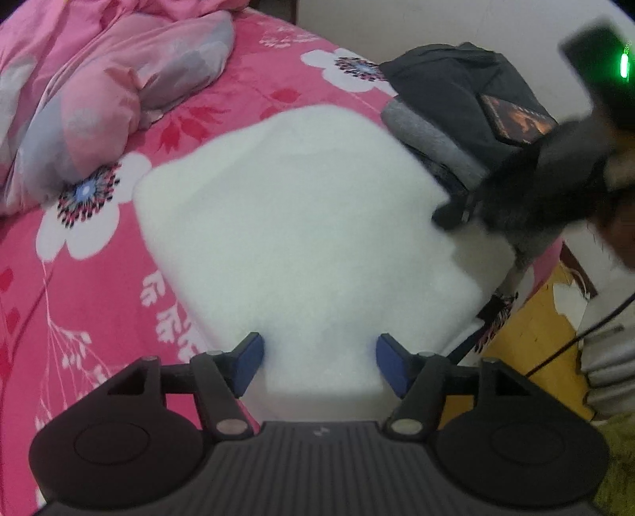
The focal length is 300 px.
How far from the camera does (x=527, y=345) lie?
0.793 metres

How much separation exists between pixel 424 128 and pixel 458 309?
0.621 feet

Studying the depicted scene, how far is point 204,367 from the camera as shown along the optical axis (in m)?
0.091

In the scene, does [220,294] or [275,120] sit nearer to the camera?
[220,294]

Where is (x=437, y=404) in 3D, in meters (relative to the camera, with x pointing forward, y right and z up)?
(0.070, 0.031, -0.035)

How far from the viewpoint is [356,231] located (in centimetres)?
18.7

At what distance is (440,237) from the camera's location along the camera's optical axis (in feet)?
0.637

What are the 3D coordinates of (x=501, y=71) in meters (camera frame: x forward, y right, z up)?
(0.259, 0.231, 0.258)

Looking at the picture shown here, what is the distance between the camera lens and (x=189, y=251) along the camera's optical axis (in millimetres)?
187

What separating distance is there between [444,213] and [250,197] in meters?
0.135

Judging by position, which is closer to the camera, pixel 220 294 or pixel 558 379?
pixel 220 294

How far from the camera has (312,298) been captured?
16.2 cm

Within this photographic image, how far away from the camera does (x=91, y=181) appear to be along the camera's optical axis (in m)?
0.342

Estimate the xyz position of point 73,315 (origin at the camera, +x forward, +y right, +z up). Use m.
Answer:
(0.269, -0.305, -0.051)

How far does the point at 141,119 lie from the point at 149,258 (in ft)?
0.872

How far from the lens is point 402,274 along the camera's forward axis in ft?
0.583

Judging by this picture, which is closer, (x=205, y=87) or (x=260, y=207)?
(x=260, y=207)

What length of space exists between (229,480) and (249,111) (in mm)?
489

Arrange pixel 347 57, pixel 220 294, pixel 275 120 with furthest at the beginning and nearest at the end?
pixel 347 57
pixel 275 120
pixel 220 294

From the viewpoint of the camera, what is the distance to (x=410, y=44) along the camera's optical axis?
0.914 m

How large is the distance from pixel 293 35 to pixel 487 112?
57.5cm

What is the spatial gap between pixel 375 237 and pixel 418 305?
0.050 metres

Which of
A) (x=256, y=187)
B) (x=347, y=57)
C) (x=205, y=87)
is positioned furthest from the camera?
(x=347, y=57)
